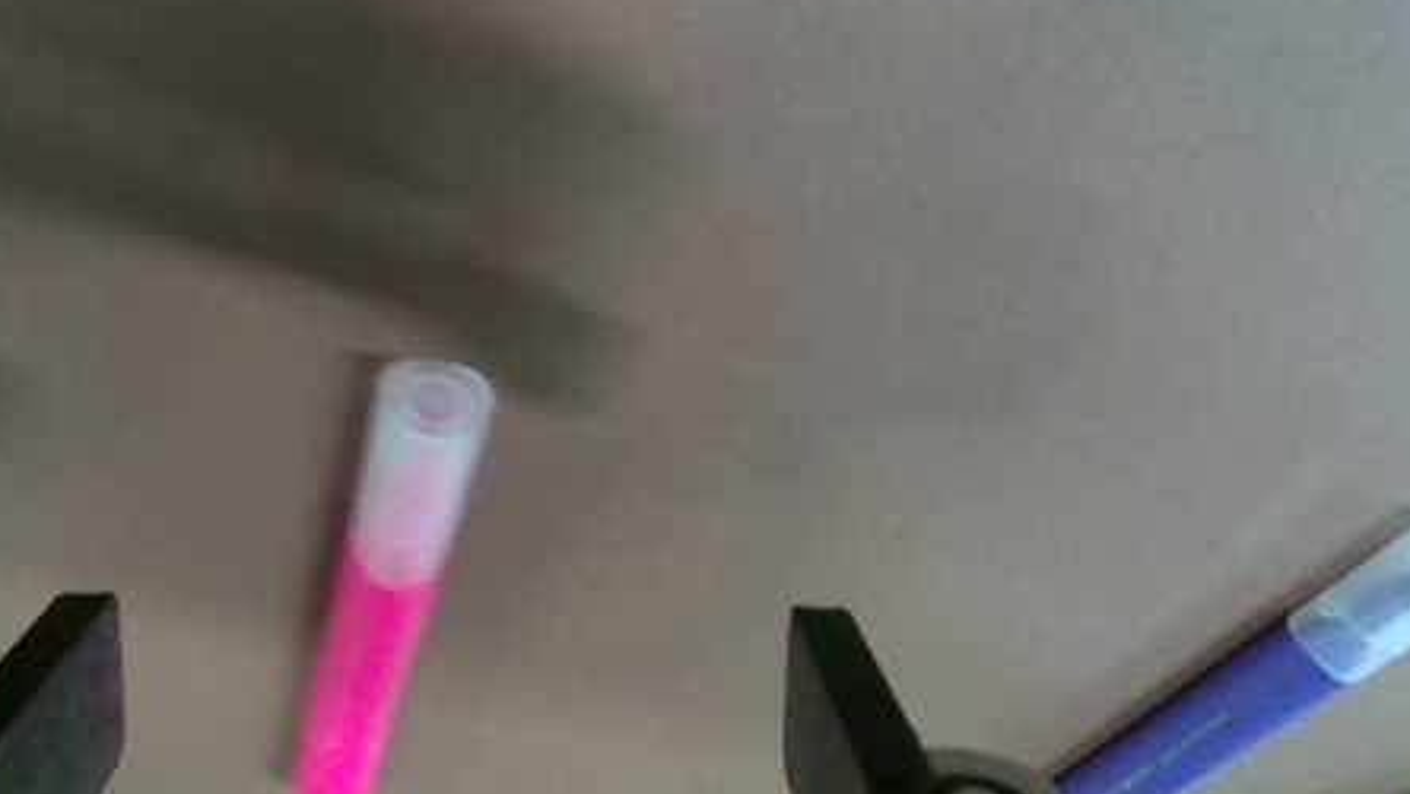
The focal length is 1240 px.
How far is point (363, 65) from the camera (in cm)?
13.8
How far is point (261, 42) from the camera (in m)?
0.14
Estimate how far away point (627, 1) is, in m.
0.14
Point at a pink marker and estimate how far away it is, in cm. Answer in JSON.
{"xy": [433, 408], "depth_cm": 16.8}
